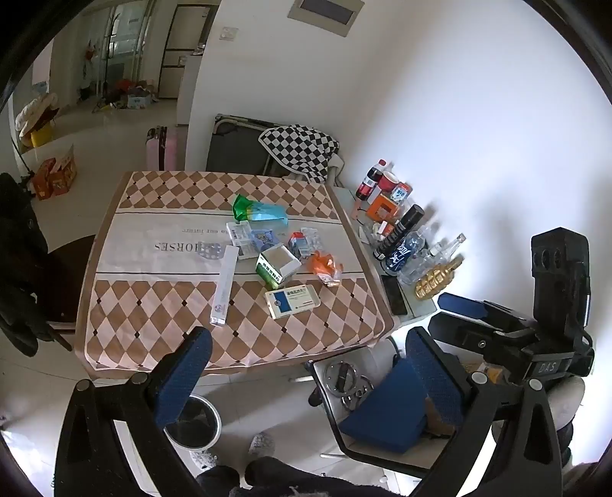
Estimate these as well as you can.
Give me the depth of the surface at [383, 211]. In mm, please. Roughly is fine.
961
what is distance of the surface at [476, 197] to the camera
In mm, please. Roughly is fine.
646
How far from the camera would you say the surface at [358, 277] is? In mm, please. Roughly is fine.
761
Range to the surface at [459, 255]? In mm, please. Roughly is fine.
731
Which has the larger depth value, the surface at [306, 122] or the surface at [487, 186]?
surface at [306, 122]
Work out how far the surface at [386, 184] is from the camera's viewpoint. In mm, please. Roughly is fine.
972
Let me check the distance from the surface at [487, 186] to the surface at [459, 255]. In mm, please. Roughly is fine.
277
